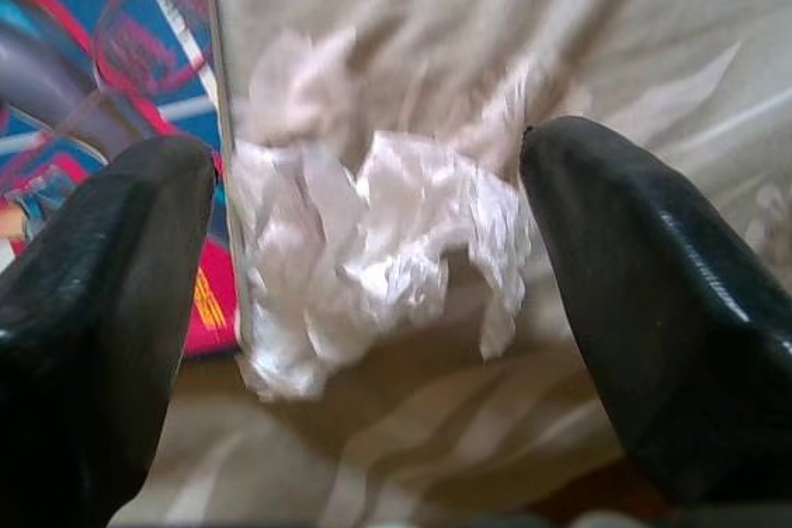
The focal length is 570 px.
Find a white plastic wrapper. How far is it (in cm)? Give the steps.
Location: (346, 267)
Edges: (247, 273), (526, 252)
Size in pixels = √((526 − 247)² + (273 − 252)²) = 280 px
Physical size ≈ 8.0 cm
Depth = focal length × physical size / size in pixels = 570 × 8.0 / 280 = 16.3 cm
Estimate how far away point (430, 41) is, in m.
0.195
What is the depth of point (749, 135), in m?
0.188
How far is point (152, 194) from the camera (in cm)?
7.1
